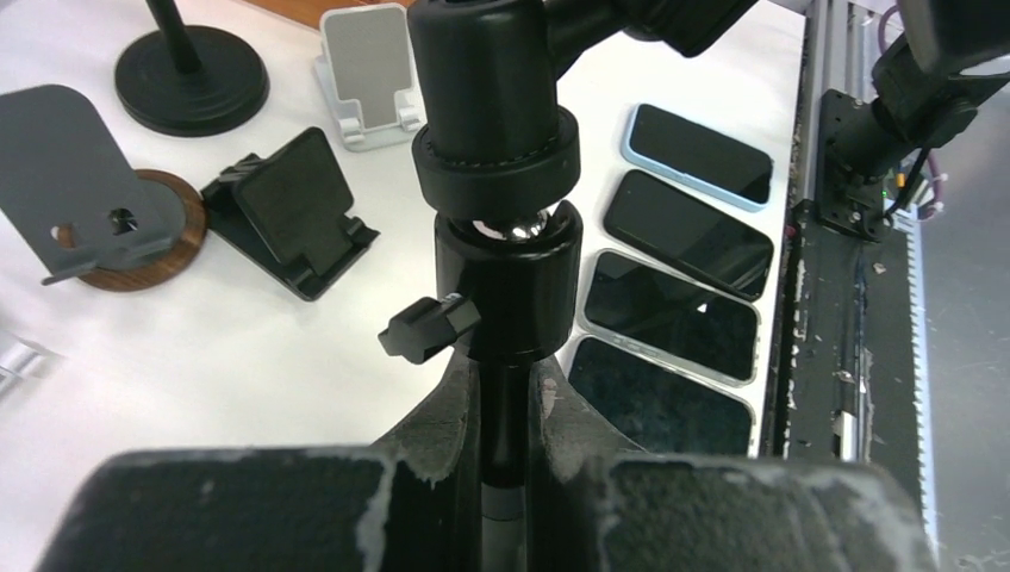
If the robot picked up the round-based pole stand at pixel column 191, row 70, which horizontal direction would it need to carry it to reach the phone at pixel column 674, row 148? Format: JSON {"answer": "right"}
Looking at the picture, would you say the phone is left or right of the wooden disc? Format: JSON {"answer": "right"}
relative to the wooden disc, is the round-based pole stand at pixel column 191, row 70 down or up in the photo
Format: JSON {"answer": "up"}
